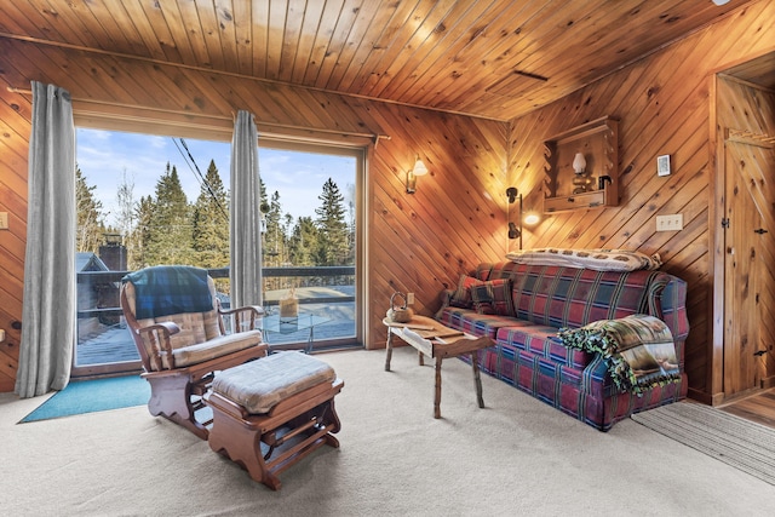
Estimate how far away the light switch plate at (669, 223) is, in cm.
283.8
